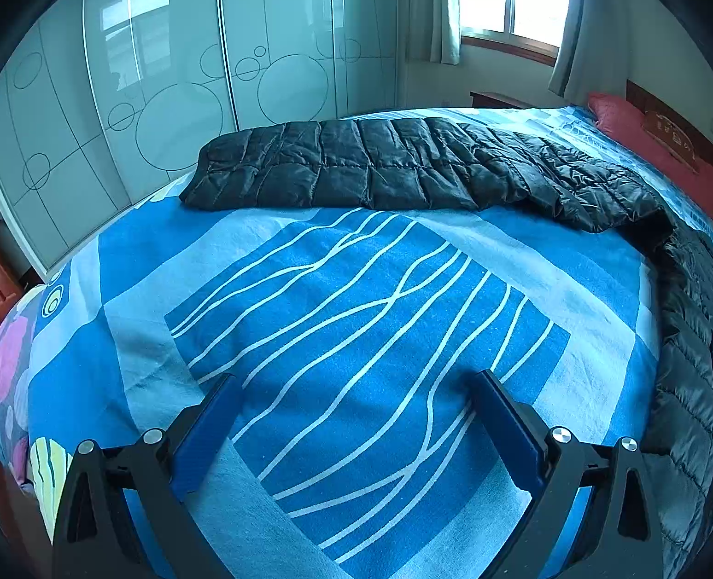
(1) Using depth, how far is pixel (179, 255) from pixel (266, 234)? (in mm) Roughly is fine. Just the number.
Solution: 56
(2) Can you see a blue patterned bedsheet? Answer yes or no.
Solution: yes
